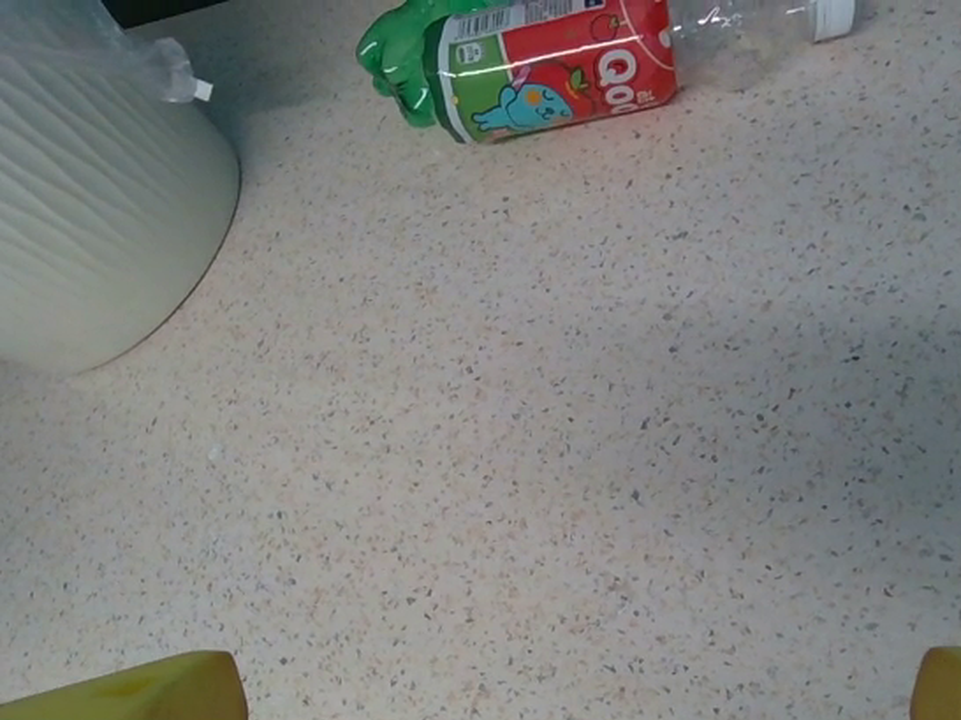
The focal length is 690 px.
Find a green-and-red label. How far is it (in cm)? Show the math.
Location: (530, 66)
Edge pixels: (431, 86), (669, 35)
Apparent size = √((669 - 431)² + (86 - 35)²) = 243 px
Physical size ≈ 11.9 cm
Distance from the camera = focal length · physical size / apparent size = 690 · 11.9 / 243 = 33.8 cm
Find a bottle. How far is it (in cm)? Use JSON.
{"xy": [486, 69], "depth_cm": 33.6}
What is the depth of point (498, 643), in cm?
28.0
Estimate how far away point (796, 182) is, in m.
0.312
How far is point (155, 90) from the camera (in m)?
0.406
